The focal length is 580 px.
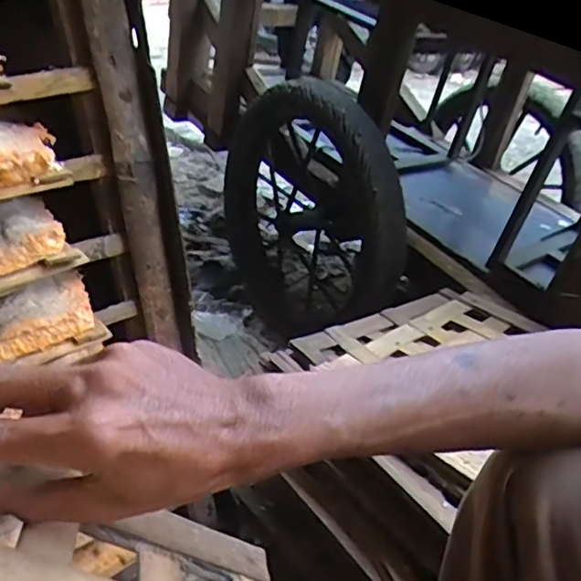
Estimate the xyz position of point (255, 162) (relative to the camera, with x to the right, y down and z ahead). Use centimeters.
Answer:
(-8.5, -31.0, 139.6)

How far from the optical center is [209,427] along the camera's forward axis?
0.300 m

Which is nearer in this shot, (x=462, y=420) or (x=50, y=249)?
(x=462, y=420)

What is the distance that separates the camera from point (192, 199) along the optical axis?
1.872m

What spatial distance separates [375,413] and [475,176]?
1311mm

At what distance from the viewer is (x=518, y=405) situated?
341 millimetres

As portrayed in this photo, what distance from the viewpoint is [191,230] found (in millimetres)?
1680

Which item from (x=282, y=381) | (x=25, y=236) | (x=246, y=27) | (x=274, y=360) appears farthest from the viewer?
(x=246, y=27)

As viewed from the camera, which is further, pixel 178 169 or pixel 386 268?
pixel 178 169

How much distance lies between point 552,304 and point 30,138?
94.9 cm

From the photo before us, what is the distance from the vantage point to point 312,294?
4.512 ft

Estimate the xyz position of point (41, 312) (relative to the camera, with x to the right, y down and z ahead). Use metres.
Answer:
(-0.236, 0.021, 0.547)

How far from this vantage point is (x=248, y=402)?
0.321 meters

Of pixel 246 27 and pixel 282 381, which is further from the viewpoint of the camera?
pixel 246 27

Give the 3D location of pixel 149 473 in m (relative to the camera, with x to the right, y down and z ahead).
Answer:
(-0.067, 0.087, 0.274)

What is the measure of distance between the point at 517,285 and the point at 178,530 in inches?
34.72

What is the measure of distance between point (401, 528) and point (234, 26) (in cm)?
114.6

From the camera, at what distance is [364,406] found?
13.18 inches

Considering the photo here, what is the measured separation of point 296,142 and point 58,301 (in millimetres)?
808

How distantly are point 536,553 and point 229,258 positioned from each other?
1249 mm

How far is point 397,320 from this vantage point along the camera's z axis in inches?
35.31

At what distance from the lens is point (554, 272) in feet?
3.370

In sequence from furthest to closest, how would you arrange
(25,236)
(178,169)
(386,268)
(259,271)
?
1. (178,169)
2. (259,271)
3. (386,268)
4. (25,236)
